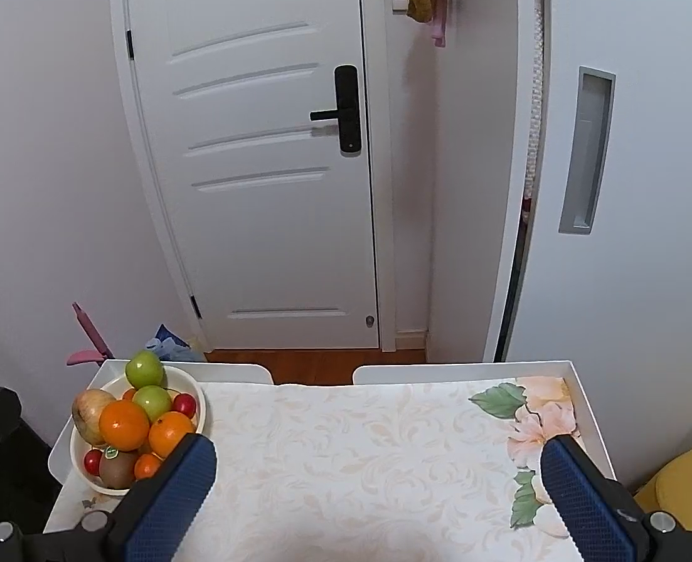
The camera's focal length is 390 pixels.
> Where along the depth axis is pixel (324,93), counting from the camera (mm)?
around 1040 mm
> What's the depth to pixel (220,451) (mm)?
around 381 mm
> Compare the depth of pixel (679,203) and pixel (194,306). Which is farther?
pixel (194,306)
> distance camera pixel (539,375)
In mm, please.
around 413 mm
> Please report the distance between the lens and pixel (635,257). In mm, please.
around 401 mm
> What's the z-distance of pixel (406,485) from the camera (mm)?
around 332 mm
> I want to know how far pixel (194,306) is from pixel (406,485). In mm, please.
around 1366 mm
